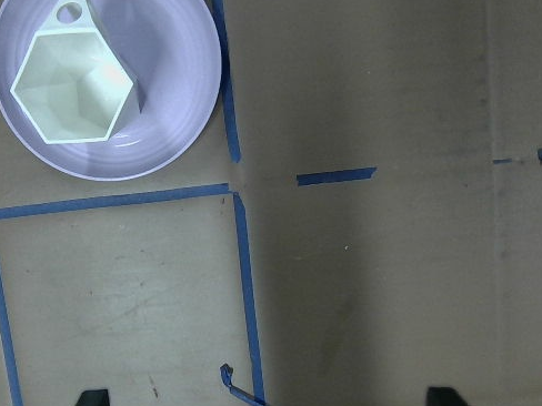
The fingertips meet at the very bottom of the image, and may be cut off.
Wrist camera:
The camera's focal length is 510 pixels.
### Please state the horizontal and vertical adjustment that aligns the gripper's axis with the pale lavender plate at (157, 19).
Shift 7.7 centimetres to the left and 19.3 centimetres up.

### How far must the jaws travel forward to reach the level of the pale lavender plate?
Approximately 31.3 centimetres.

